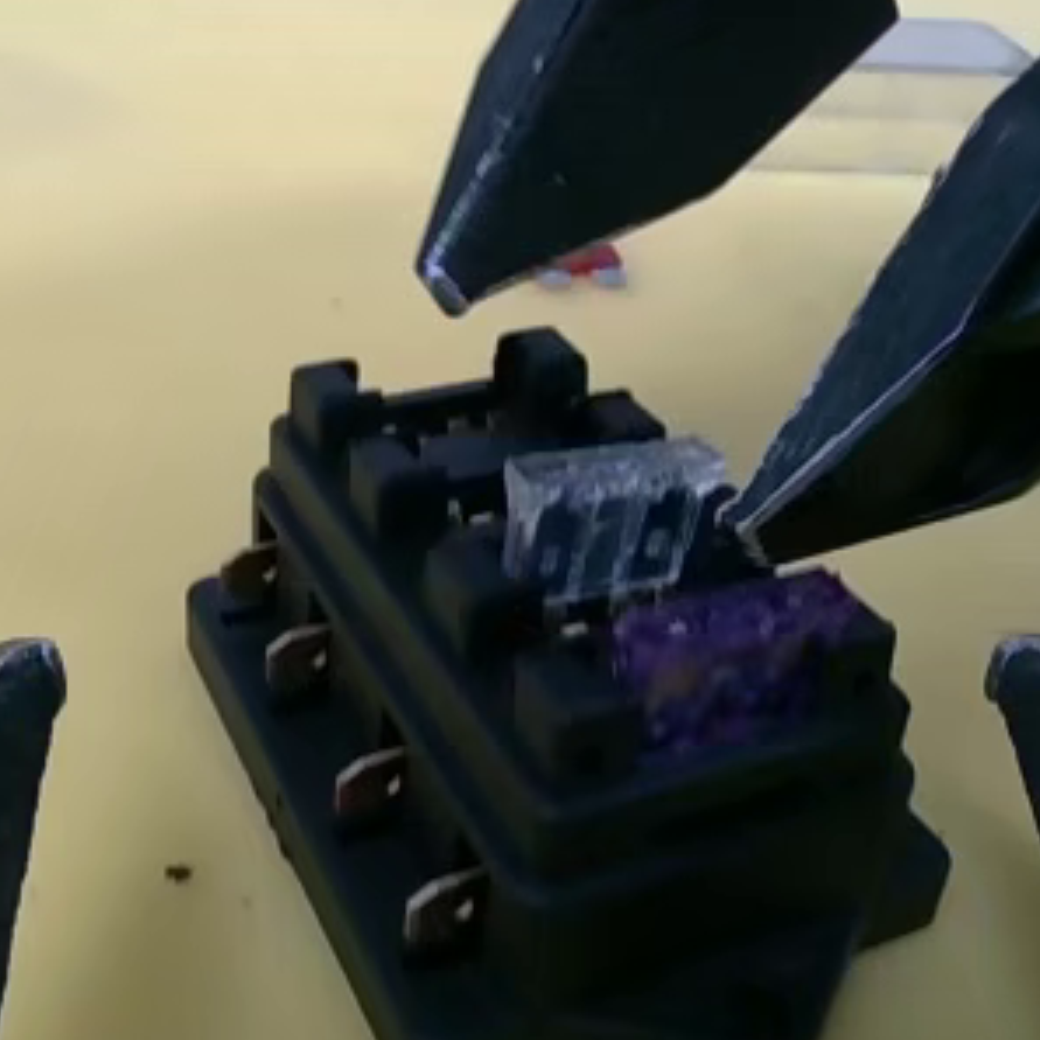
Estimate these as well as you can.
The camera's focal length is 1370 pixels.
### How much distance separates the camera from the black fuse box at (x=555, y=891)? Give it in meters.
0.104 m.

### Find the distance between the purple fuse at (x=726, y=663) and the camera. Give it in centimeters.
10.5 cm.

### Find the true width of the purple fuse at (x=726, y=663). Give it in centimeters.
1.2 cm.

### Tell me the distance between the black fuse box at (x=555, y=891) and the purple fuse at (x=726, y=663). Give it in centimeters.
2.2 cm.

